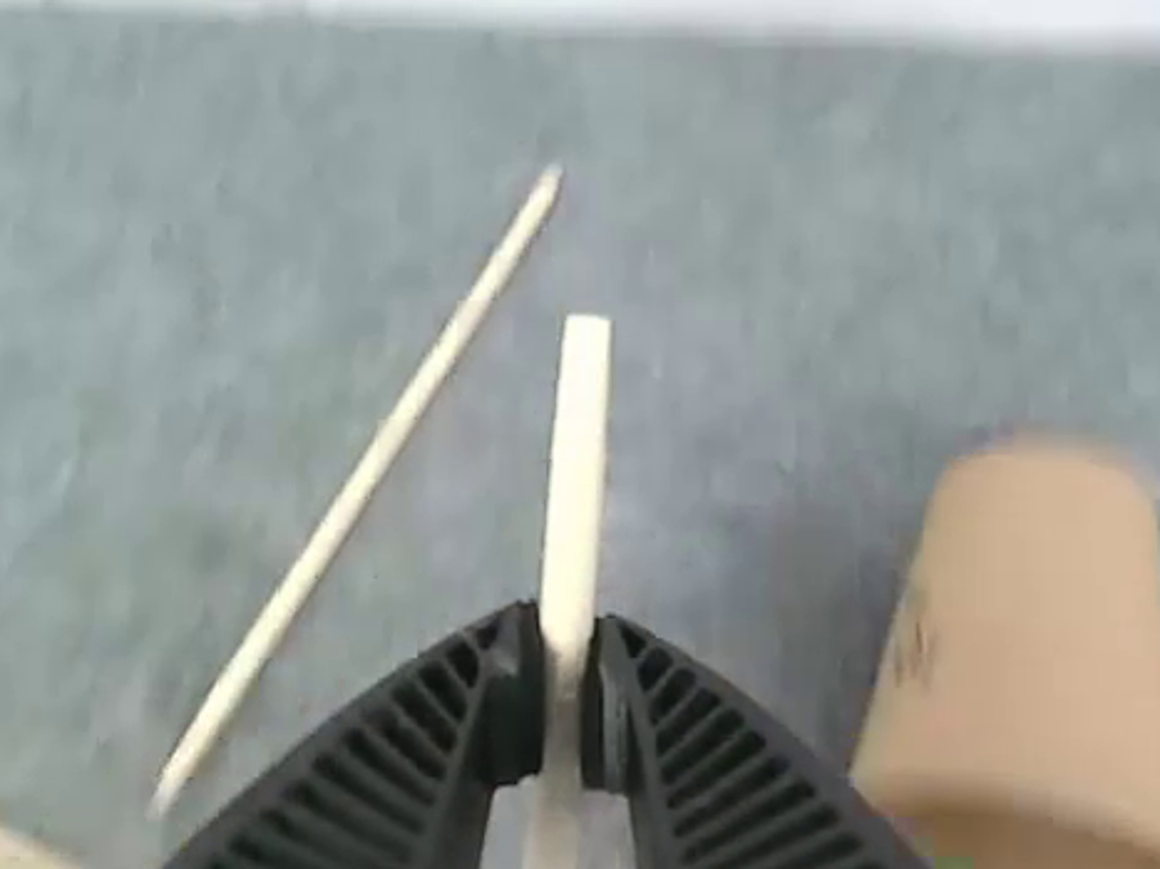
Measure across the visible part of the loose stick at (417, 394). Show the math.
True span ≈ 21.6 cm
Edges: (154, 811), (561, 167)
Span in pixels = √((561 - 154)² + (811 - 167)²) = 762 px
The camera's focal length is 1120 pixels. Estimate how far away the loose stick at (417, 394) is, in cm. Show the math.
Distance = focal length × true span / span in pixels = 1120 × 21.6 / 762 = 31.7 cm
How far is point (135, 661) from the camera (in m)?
0.268
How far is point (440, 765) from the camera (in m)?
0.103
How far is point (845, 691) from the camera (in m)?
0.285
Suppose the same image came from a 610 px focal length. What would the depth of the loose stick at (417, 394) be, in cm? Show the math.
Distance = focal length × true span / span in pixels = 610 × 21.6 / 762 = 17.3 cm
